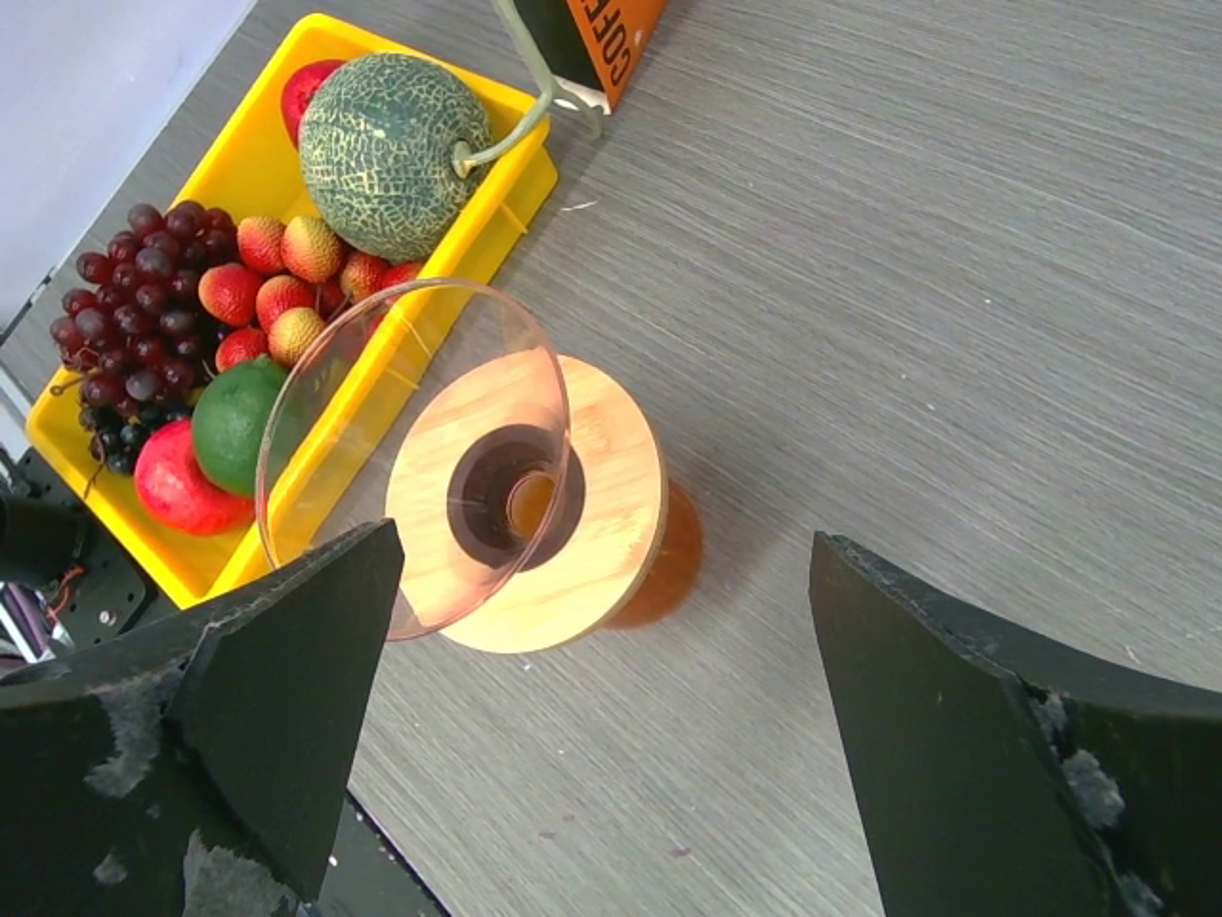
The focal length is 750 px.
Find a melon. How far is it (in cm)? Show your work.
Pixel: (384, 125)
Edge pixels: (334, 228), (445, 71)
Size in pixels = √((445 - 334)² + (228 - 71)²) = 192 px
Physical size ≈ 11.2 cm
Distance from the camera = focal length × physical size / size in pixels = 750 × 11.2 / 192 = 43.8 cm
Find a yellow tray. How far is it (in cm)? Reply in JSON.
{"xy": [249, 176], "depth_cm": 55.5}
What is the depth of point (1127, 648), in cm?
33.1
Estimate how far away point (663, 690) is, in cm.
39.4
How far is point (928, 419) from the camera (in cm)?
38.5
